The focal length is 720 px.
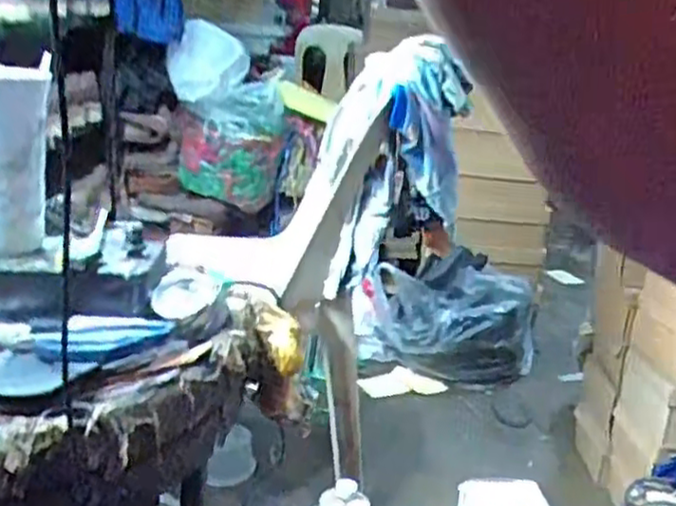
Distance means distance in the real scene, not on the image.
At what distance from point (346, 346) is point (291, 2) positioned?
1970 millimetres

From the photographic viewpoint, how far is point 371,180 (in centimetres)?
102.3

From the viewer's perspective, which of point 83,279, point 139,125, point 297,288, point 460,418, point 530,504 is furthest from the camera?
point 139,125

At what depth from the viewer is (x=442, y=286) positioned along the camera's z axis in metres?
1.702

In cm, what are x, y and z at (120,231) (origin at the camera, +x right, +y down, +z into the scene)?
(-51.8, -5.2, 173.7)

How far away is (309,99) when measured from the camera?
7.031 ft

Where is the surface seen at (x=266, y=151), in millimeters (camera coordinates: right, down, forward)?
(-181, -257, 1839)

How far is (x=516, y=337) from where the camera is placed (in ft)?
5.622

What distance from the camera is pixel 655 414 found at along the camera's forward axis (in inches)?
46.18

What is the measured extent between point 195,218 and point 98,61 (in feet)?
1.535

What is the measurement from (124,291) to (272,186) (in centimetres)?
134.3

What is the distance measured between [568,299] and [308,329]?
117.3 centimetres

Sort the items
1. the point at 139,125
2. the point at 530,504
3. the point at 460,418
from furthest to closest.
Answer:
the point at 139,125 > the point at 460,418 > the point at 530,504

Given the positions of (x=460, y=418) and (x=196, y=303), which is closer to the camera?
(x=196, y=303)

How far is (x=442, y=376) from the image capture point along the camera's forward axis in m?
1.677

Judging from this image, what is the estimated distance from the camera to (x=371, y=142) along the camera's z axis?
0.978m

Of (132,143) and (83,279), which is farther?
(132,143)

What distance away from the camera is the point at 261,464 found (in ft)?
4.193

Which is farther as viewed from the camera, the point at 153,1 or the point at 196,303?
the point at 153,1

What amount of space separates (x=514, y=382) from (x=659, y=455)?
581 millimetres

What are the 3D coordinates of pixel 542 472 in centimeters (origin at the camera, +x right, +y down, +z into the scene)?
(40.5, 43.4, 140.7)

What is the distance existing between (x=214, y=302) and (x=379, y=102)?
527mm

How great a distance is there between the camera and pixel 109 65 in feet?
5.571
